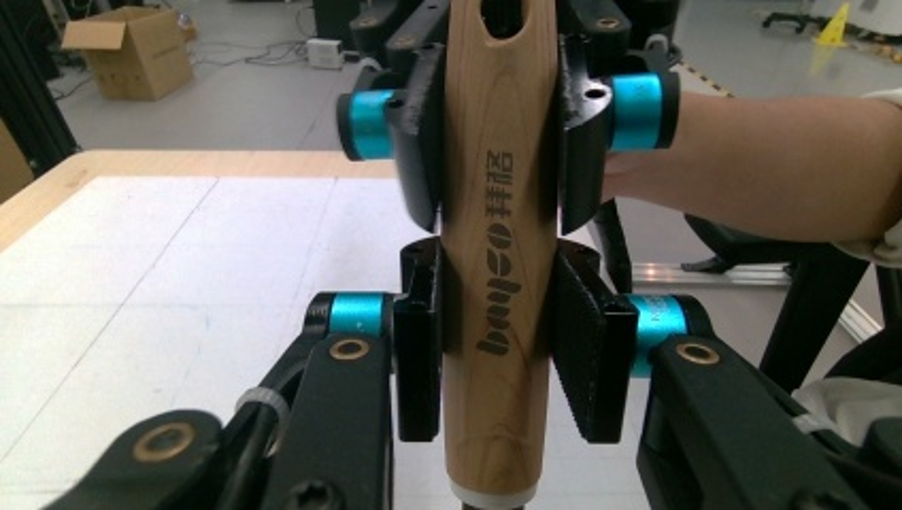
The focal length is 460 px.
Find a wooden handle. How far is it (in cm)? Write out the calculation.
Position in the image: (498, 230)
Edge pixels: (445, 253), (551, 254)
Size in pixels = sqrt((551 - 445)**2 + (254 - 253)**2) = 106 px
Physical size ~ 2.0 cm
Depth = focal length * physical size / size in pixels = 460 * 2.0 / 106 = 8.7 cm
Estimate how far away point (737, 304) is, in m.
1.348
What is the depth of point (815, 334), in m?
0.513
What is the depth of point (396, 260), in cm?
39.1
